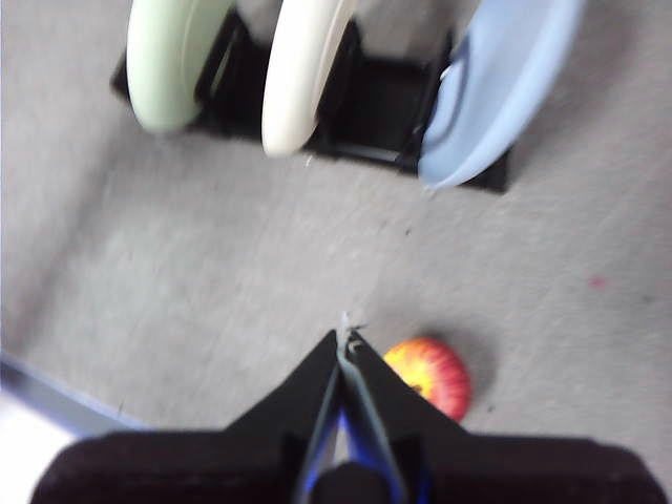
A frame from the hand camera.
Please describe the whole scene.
The camera looks down at a gray, slightly marked surface, with a dark gripper reaching in from the bottom. A black rack at the top holds three dishes standing on edge, colored pale green, cream and light blue. A round red and yellow object that looks like an apple sits partly behind the gripper's tip.

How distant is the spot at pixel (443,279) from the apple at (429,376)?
0.106m

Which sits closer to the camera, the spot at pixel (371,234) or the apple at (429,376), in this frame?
the apple at (429,376)

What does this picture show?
A dark gripper is over a gray surface with a round red and yellow object near its tip and a black rack holding green, cream and blue dishes.

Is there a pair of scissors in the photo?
No, there isn't.

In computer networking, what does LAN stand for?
Local area network

